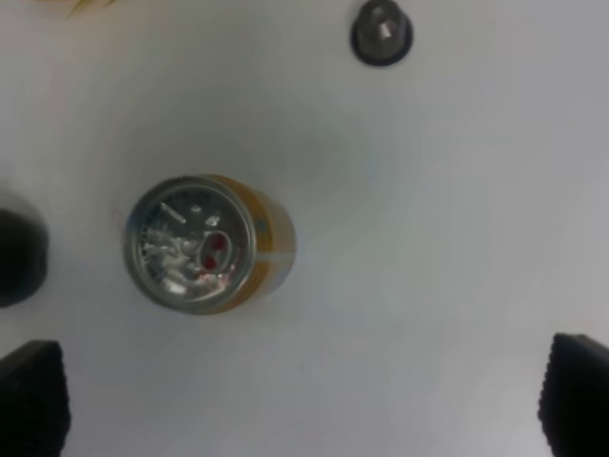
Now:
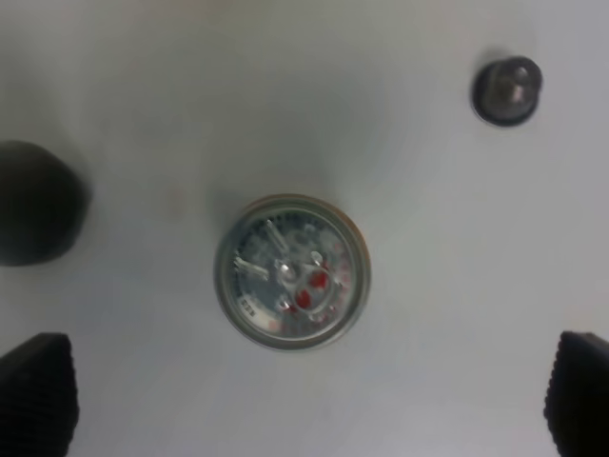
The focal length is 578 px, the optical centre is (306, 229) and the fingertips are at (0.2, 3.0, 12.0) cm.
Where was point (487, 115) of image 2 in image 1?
[369, 59]
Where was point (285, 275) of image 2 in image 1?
[188, 246]
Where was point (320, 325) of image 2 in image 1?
[228, 281]
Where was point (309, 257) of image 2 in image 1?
[205, 224]
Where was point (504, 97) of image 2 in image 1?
[374, 38]
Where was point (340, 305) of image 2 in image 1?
[240, 259]
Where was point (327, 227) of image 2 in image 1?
[212, 193]
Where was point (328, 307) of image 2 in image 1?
[231, 263]
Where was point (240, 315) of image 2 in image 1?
[158, 291]
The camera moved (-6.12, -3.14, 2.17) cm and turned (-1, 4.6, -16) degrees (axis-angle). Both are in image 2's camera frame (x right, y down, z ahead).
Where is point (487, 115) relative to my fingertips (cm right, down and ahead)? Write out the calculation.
In image 1: (369, 59)
Lens distortion: small
With the camera's turn undone = (369, 59) rotated by (1, -4.6, 16) degrees = (369, 67)
Shift in x = 369 − 487 = -118 px
Pixels from centre = 369 − 306 = 63 px
Depth = (focal length × move right − pixels from centre × move ahead) ÷ shift = (578 × (-6.12) − 63 × 2.17) ÷ (-118) = (-3537.36 − 136.71) ÷ (-118) = -3674.07 ÷ (-118) = 31.1 cm
Right of the camera = (x − centre x) × depth ÷ focal length = (487 − 306) × 31.1 ÷ 578 = 9.7 cm
Down from the camera = (y − centre y) × depth ÷ focal length = (115 − 229) × 31.1 ÷ 578 = -6.1 cm
From the fingertips = (right, down, depth) − fingertips = (9.7, -6.1, 31.1) − (0.2, 3.0, 12.0) = (9.5, -9.1, 19.1) cm
If I closed now, would that point be between the fingertips? no
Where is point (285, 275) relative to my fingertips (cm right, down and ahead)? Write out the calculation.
In image 1: (188, 246)
Lens distortion: small
With the camera's turn undone = (188, 246) rotated by (1, -4.6, 16) degrees = (141, 196)
Shift in x = 141 − 285 = -144 px
Pixels from centre = 141 − 306 = -165 px
Depth = (focal length × move right − pixels from centre × move ahead) ÷ shift = (578 × (-6.12) − (-165) × 2.17) ÷ (-144) = (-3537.36 − (-358.05)) ÷ (-144) = -3179.31 ÷ (-144) = 22.1 cm
Right of the camera = (x − centre x) × depth ÷ focal length = (285 − 306) × 22.1 ÷ 578 = -0.8 cm
Down from the camera = (y − centre y) × depth ÷ focal length = (275 − 229) × 22.1 ÷ 578 = 1.8 cm
From the fingertips = (right, down, depth) − fingertips = (-0.8, 1.8, 22.1) − (0.2, 3.0, 12.0) = (-1.0, -1.2, 10.1) cm
If I closed now, would that point be between the fingertips? no
